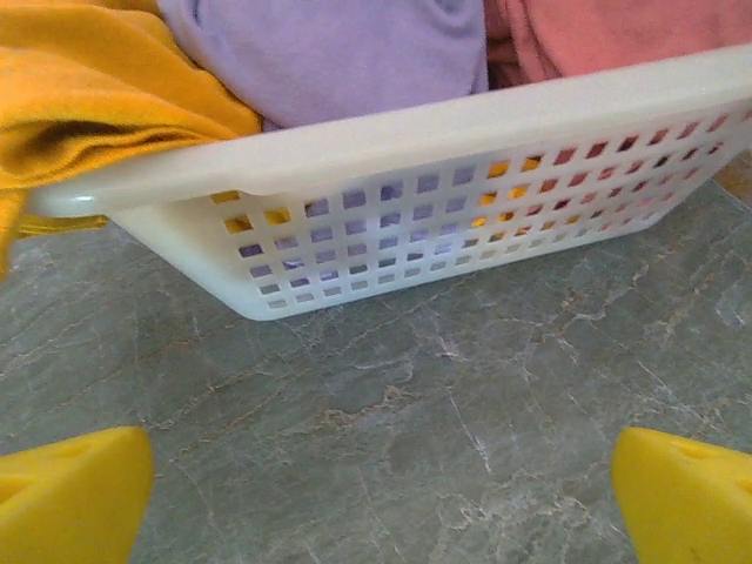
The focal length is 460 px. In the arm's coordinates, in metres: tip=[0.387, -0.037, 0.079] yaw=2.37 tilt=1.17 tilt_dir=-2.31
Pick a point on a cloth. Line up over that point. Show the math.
Cloth: pixel (307, 64)
Going straight down, the gripper lands at: (398, 526)
Error right in the picture ≈ -0.025 m
Error up in the picture ≈ 0.132 m
Picture right, in the arm's axes = (cos(yaw), sin(yaw)) = (cos(2.37), sin(2.37)) = (-0.717, 0.697)
Picture up, in the arm's axes = (-sin(yaw), cos(yaw)) = (-0.697, -0.717)
Move = error right · picture right + error up · picture up = -0.025 · (-0.717, 0.697) + 0.132 · (-0.697, -0.717) = (-0.074, -0.112) m
New position = tip + move = (0.387, -0.037) + (-0.074, -0.112) = (0.313, -0.149) m
Distance to move = √((-0.074)² + (-0.112)²) = 0.134 m
Lined up already (within 0.02 m)? 0.134 ≥ 0.02, so no
